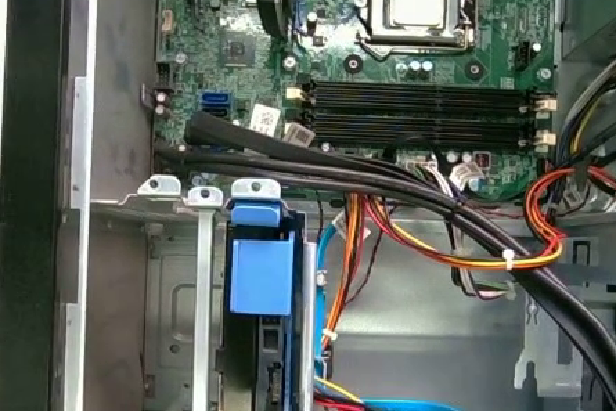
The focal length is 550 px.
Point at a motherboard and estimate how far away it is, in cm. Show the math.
Pixel: (378, 31)
Endpoints: (157, 51), (553, 57)
Apparent span = √((553 - 157)² + (57 - 51)²) = 396 px
Physical span ≈ 24.4 cm
Depth = focal length × physical span / apparent span = 550 × 24.4 / 396 = 33.9 cm
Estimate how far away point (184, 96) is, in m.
0.333
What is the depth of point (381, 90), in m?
0.328
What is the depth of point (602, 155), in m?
0.332
